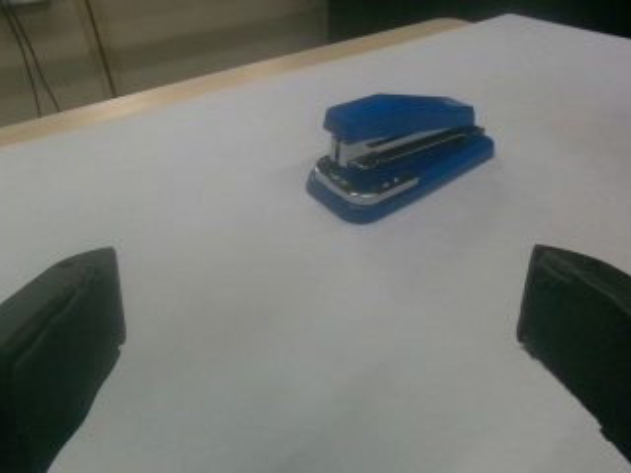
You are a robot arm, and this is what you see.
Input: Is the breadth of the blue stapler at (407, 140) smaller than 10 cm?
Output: Yes
